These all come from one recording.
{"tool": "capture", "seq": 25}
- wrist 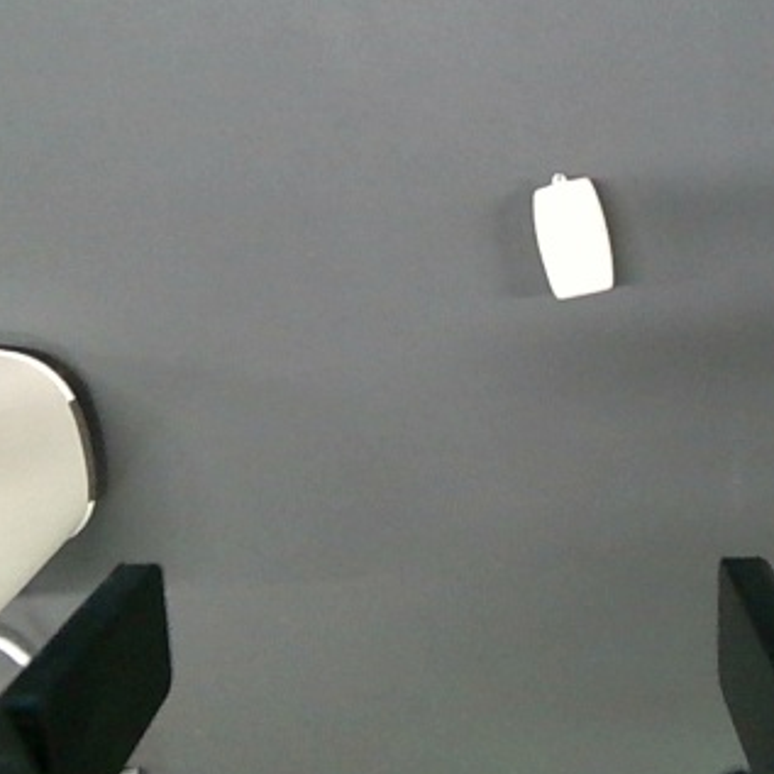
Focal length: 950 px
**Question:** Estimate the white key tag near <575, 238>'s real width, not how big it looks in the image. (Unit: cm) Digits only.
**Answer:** 3.7

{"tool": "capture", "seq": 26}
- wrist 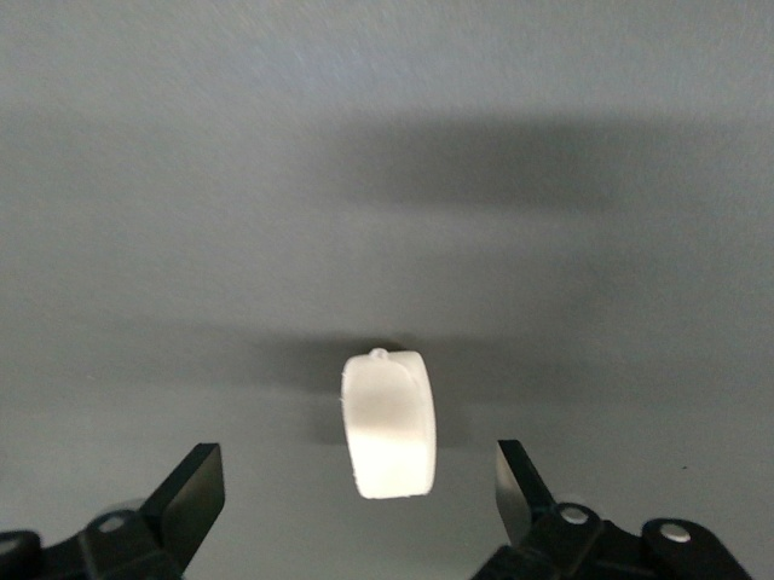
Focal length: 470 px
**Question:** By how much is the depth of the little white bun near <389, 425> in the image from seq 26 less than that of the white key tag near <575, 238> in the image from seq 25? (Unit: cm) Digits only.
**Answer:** 31.6

